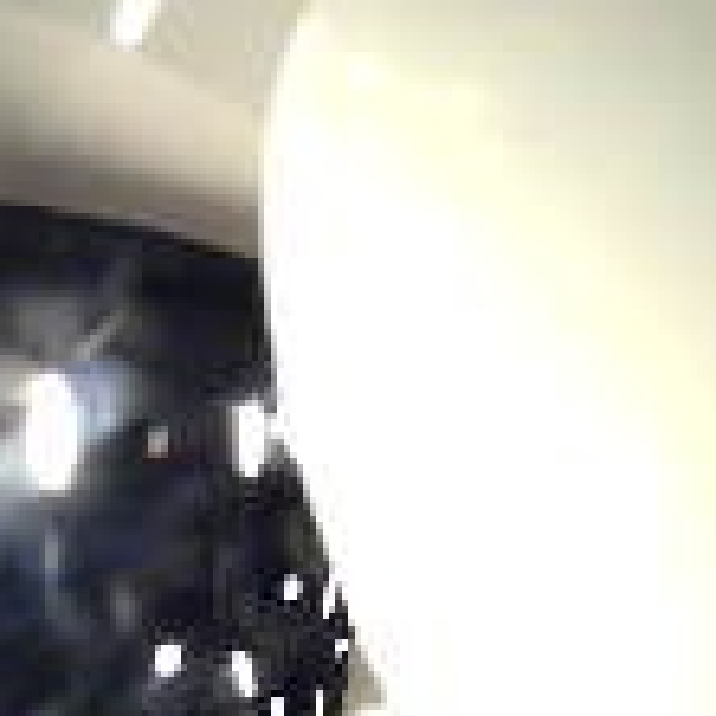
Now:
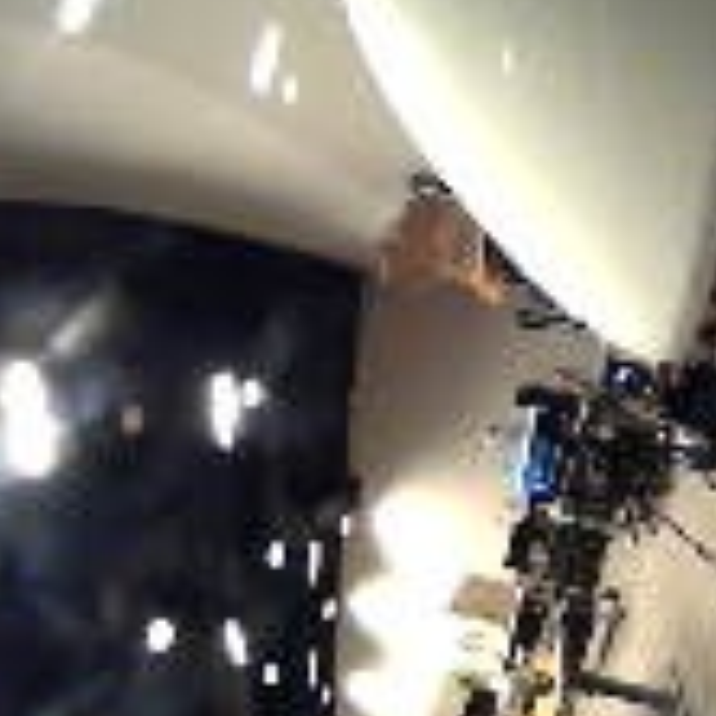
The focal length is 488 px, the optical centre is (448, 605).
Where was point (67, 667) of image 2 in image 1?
[69, 670]
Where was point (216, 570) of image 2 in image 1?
[228, 598]
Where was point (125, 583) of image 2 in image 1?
[134, 598]
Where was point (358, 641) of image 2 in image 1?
[365, 682]
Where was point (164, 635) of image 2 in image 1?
[171, 660]
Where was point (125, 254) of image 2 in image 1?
[163, 275]
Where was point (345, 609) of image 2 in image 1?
[355, 648]
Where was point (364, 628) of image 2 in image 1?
[371, 670]
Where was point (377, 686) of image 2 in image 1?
out of view
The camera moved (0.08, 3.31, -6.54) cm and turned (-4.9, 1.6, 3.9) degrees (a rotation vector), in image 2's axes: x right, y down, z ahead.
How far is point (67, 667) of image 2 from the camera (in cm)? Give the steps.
Match in image 1: (69, 670)
Lens distortion: too large to triangulate
Depth ≈ 297.9 cm
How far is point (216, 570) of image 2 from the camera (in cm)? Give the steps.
Match in image 1: (228, 598)
Lens distortion: too large to triangulate
Depth ≈ 433.1 cm
